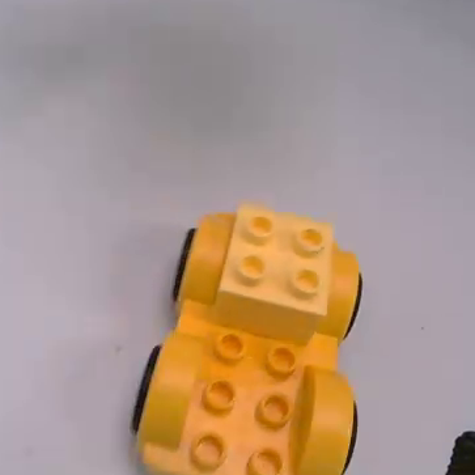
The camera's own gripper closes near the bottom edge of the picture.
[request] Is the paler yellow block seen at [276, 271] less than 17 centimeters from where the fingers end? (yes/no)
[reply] Yes.
